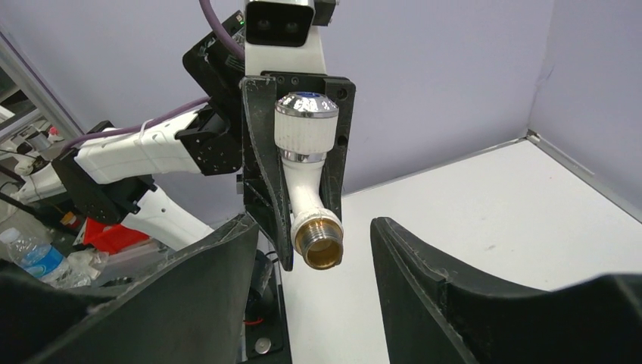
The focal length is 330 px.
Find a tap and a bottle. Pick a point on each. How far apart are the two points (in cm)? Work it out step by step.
Tap: at (304, 189), depth ≈ 20.0 cm
Bottle: at (29, 259), depth ≈ 71.6 cm
Difference in the image plane ≈ 65.6 cm
Depth difference = 71.6 − 20.0 = 51.6 cm
Distance = √(difference in the image plane² + depth difference²) = √(65.6² + 51.6²) = 83.5 cm
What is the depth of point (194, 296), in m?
0.076
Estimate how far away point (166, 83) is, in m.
0.643
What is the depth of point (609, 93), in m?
0.635
